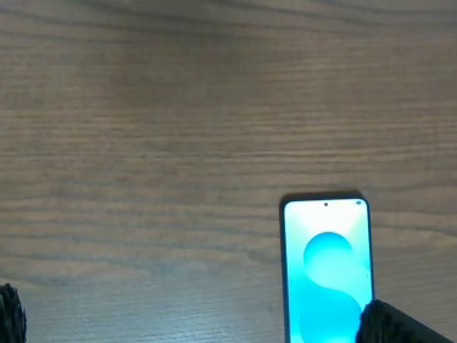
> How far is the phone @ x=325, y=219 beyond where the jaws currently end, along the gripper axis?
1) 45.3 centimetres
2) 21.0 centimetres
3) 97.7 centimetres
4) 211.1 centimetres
2
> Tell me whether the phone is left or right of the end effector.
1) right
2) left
1
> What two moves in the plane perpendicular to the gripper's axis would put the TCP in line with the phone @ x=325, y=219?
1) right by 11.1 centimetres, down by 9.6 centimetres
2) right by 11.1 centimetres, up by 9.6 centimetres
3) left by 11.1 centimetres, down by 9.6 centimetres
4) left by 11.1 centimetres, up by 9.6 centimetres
1
